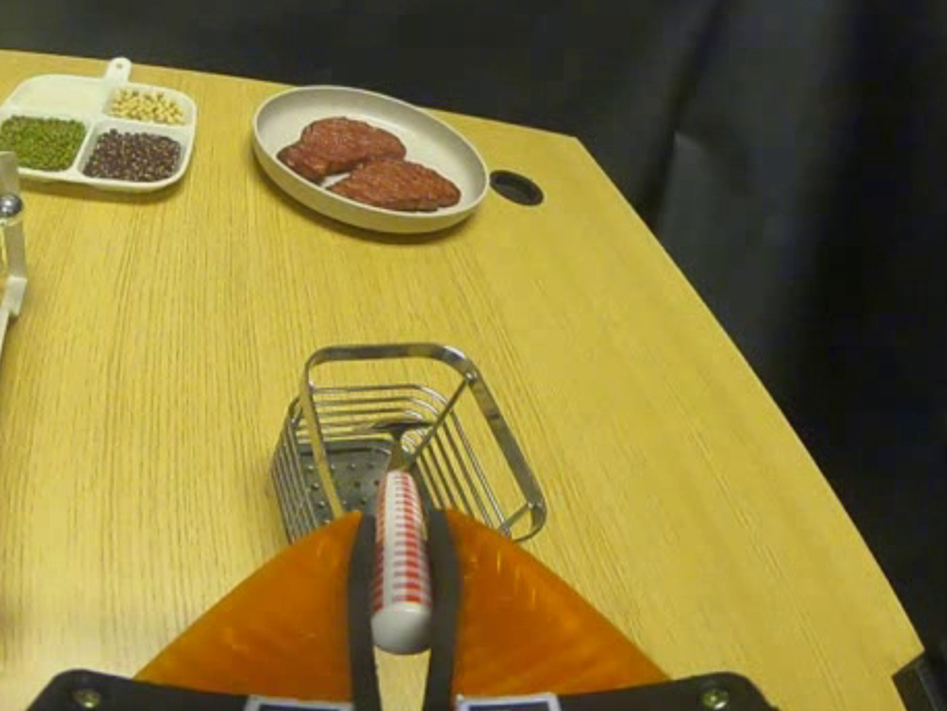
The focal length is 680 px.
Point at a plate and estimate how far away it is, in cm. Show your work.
Position in the image: (291, 108)
Opposite edges: (253, 122), (483, 198)
Size in the image = √((483 - 253)² + (198 - 122)²) = 242 px
Actual size ≈ 20.8 cm
Distance = focal length · actual size / size in the image = 680 · 20.8 / 242 = 58.4 cm
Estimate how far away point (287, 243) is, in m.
0.47
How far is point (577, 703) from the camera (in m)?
0.06
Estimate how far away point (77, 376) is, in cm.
32.5
